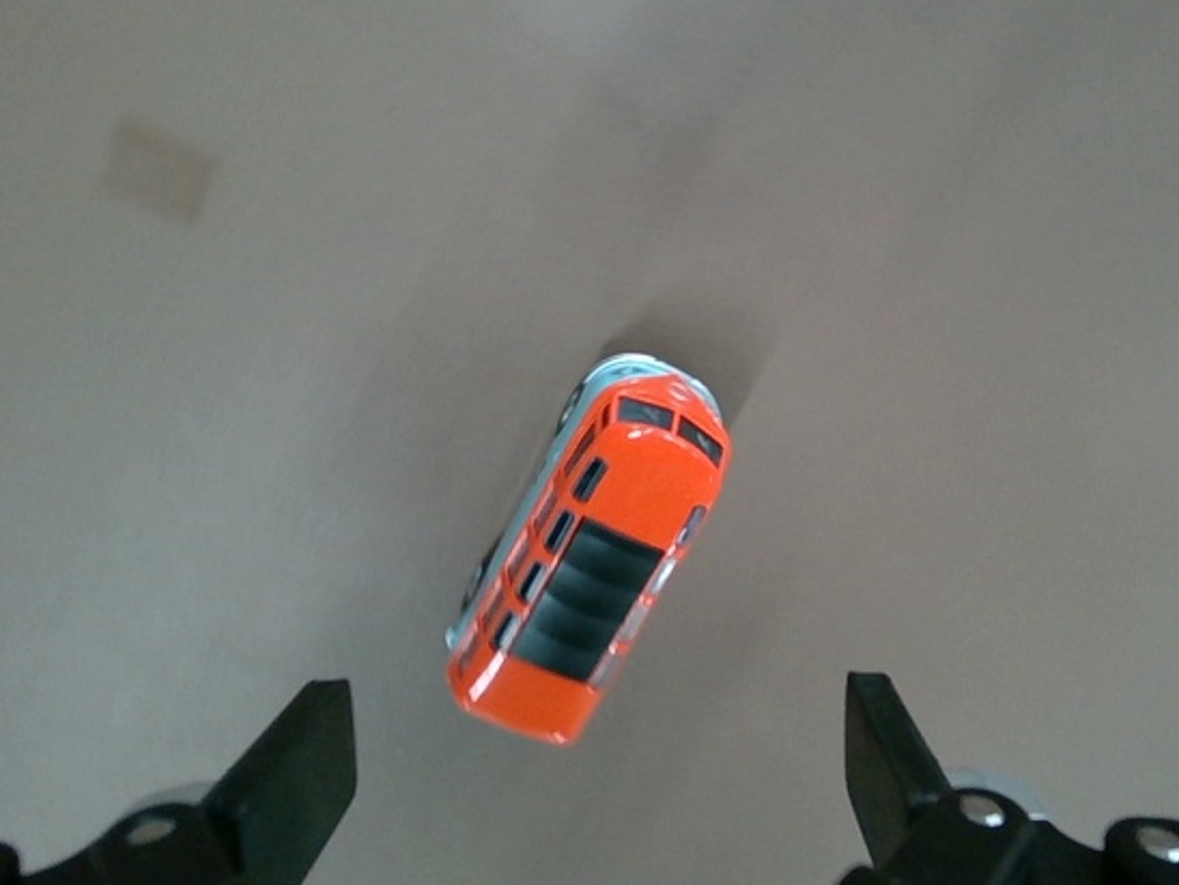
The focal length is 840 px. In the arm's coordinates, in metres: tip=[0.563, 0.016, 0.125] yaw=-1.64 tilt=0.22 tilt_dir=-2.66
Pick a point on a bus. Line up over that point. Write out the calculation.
Bus: at (592, 552)
Going straight down, the gripper lands at: (588, 523)
Gap right in the picture: about 0.001 m
Gap up in the picture: about -0.009 m
Picture right, in the arm's axes = (cos(yaw), sin(yaw)) = (cos(-1.64), sin(-1.64)) = (-0.069, -0.998)
Picture up, in the arm's axes = (-sin(yaw), cos(yaw)) = (0.998, -0.069)
Move = gap right * picture right + gap up * picture up = 0.001 * (-0.069, -0.998) + (-0.009) * (0.998, -0.069) = (-0.009, 0.000) m
Goal = tip + move = (0.563, 0.016) + (-0.009, 0.000) = (0.554, 0.016) m
Distance to move = sqrt((-0.009)^2 + 0.000^2) = 0.009 m
Lined up before the move (within 0.02 m)? 0.009 < 0.02, so yes
